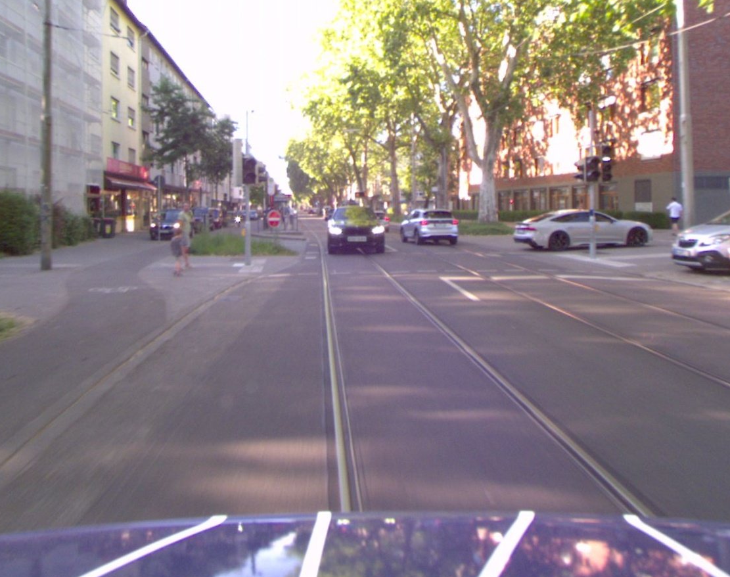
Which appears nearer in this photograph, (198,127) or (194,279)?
(194,279)

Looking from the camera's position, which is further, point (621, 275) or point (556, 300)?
point (621, 275)

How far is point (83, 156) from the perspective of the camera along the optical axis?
2716cm

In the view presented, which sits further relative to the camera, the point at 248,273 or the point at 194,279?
the point at 248,273

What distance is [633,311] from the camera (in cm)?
958

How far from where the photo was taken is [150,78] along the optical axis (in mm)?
43584

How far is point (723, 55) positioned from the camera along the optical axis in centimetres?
3459

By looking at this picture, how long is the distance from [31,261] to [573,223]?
18.5 m

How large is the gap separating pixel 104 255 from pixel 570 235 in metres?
16.7

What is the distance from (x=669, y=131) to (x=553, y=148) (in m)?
15.2

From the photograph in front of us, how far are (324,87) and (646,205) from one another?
32607mm

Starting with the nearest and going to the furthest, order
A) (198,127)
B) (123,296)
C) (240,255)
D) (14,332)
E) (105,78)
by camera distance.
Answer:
(14,332), (123,296), (240,255), (105,78), (198,127)

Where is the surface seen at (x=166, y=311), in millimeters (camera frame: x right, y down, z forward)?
(-3403, 374, 10015)

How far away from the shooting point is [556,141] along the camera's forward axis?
49745 millimetres

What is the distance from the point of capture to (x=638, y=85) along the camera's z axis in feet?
124

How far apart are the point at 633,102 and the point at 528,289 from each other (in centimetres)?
3237

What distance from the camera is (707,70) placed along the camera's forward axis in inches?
1362

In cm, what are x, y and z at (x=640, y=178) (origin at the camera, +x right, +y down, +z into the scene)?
(1723, -711, 3862)

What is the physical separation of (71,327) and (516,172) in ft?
181

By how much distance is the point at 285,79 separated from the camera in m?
74.9

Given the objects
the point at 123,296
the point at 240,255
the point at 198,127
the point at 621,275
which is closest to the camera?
the point at 123,296

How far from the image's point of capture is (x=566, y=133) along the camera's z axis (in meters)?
48.0

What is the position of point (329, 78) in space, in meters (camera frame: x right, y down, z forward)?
(-4.03, -22.38, 61.28)
